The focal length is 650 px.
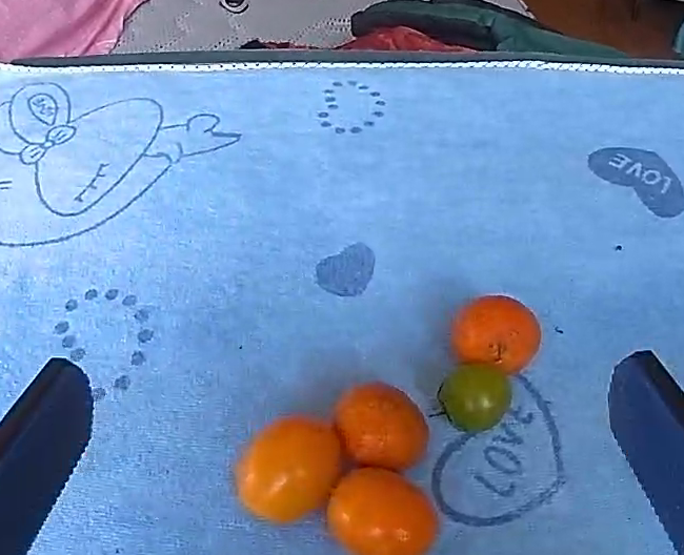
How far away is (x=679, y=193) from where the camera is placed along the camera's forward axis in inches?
15.37

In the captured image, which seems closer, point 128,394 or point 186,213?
point 128,394

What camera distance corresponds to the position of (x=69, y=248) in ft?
1.11

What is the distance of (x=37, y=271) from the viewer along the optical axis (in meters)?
0.33

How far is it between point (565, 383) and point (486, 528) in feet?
0.28

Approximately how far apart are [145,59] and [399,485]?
1.451 feet

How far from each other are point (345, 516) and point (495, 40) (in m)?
0.80

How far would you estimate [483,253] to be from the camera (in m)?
0.35

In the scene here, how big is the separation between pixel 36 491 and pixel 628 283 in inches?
12.75

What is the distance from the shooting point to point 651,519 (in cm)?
24.3

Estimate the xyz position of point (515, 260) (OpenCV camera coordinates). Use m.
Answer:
(0.095, -0.008, 0.349)

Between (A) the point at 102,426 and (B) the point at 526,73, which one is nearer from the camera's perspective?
(A) the point at 102,426

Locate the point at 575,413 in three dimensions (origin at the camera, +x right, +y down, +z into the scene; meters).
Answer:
(0.106, 0.066, 0.283)

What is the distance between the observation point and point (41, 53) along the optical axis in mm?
1104

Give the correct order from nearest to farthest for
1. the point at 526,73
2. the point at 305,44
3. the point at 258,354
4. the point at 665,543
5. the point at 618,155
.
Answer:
1. the point at 665,543
2. the point at 258,354
3. the point at 618,155
4. the point at 526,73
5. the point at 305,44

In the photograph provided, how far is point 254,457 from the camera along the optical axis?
235mm

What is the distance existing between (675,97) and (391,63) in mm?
247

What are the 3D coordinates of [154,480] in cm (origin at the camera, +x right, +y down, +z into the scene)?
(-7.7, 8.6, 25.3)

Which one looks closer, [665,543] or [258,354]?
[665,543]

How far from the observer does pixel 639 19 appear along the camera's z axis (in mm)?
2562

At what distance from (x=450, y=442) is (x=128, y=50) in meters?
1.27

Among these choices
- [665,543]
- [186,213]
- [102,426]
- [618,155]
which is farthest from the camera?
[618,155]

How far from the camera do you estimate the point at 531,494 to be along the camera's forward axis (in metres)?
0.26
